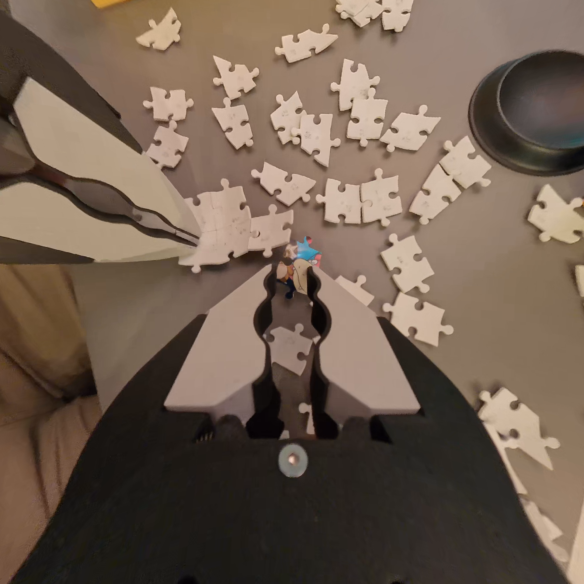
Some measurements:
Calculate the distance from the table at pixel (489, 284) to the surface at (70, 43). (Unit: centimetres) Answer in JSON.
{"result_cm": 39.2}

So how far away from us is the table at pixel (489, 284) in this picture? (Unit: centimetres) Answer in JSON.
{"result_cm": 15.4}

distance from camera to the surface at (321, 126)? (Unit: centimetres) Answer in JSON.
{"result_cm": 17.9}

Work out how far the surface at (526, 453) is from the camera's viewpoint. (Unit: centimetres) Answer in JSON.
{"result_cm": 13.6}

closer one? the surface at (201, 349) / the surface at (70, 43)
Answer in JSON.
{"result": "surface at (201, 349)"}

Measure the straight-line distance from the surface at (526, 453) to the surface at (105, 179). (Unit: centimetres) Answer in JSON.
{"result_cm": 26.4}

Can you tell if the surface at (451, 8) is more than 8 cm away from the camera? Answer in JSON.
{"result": true}

